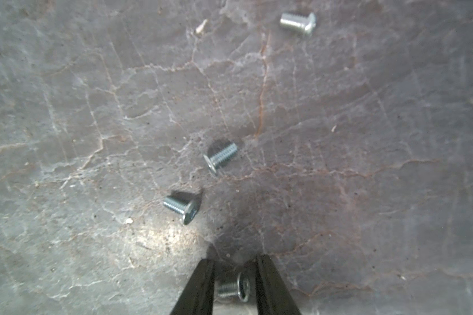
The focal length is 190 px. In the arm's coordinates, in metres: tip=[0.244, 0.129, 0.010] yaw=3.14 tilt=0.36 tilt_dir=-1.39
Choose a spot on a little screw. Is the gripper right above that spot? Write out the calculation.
Little screw: pixel (237, 287)
Where the gripper would land: (236, 267)
Error right in the picture ≈ 0.001 m
Error up in the picture ≈ -0.009 m
Picture right, in the arm's axes = (cos(yaw), sin(yaw)) = (cos(3.14), sin(3.14)) = (-1.000, 0.002)
Picture up, in the arm's axes = (-sin(yaw), cos(yaw)) = (-0.002, -1.000)
Move = error right × picture right + error up × picture up = 0.001 × (-1.000, 0.002) + (-0.009) × (-0.002, -1.000) = (-0.001, 0.009) m
Goal = tip + move = (0.244, 0.129) + (-0.001, 0.009) = (0.243, 0.138) m
Length of the move = √((-0.001)² + 0.009²) = 0.009 m
Lined up (within 0.02 m)? 0.009 < 0.02, so yes
